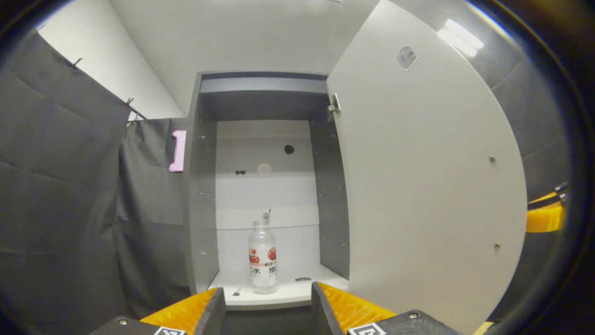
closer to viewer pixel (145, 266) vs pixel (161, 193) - Pixel (145, 266)
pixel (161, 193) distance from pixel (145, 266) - 21.0 inches
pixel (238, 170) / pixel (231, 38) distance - 78.5 inches
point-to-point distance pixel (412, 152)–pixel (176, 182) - 49.9 inches
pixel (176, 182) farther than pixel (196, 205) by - 26.9 inches
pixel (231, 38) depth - 68.3 inches
